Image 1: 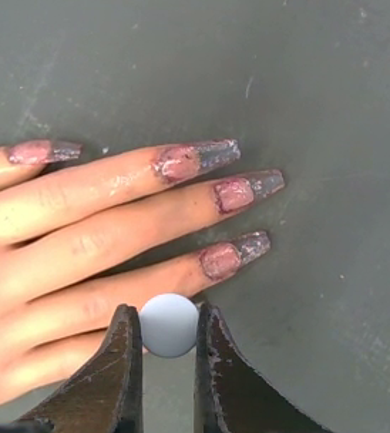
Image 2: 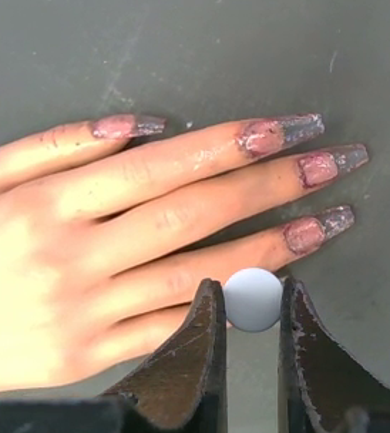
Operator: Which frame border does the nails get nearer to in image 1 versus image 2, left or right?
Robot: Left.
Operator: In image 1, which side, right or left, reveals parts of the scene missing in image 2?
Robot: Right.
